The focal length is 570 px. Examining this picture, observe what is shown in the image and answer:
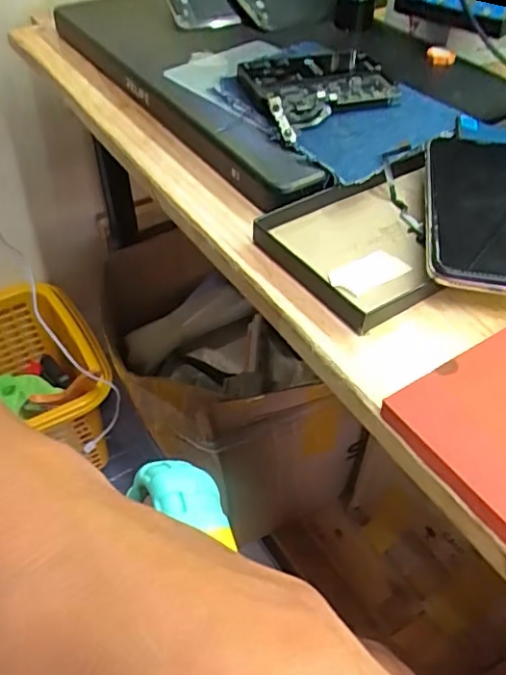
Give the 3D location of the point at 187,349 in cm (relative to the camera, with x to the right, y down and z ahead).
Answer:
(-9.9, 1.8, 85.8)

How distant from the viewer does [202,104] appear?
0.41 meters

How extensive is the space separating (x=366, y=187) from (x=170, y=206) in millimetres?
126

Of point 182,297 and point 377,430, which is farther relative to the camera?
point 182,297

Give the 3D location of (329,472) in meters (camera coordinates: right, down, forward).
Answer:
(0.104, 0.183, 0.760)

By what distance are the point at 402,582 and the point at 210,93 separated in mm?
660

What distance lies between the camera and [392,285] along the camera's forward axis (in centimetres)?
31.8

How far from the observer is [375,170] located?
36.1cm

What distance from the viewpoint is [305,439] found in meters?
0.69

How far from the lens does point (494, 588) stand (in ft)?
2.00

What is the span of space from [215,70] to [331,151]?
129mm

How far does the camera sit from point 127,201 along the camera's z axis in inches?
30.27

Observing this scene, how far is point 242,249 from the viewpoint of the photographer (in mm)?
344

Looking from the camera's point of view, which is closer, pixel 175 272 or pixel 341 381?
pixel 341 381

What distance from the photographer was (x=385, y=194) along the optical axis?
1.203ft

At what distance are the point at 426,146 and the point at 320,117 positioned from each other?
7.2 cm

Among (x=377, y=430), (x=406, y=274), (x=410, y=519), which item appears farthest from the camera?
(x=410, y=519)

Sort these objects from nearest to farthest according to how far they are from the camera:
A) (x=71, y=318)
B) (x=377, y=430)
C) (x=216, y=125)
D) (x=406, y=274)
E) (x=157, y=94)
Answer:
(x=377, y=430) → (x=406, y=274) → (x=216, y=125) → (x=157, y=94) → (x=71, y=318)

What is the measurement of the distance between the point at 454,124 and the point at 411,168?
42 millimetres

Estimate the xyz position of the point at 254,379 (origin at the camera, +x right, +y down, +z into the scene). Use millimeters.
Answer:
(2, 60, 790)

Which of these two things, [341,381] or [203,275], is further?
[203,275]

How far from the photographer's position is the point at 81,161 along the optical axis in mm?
709

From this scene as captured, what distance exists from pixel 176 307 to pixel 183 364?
106 mm
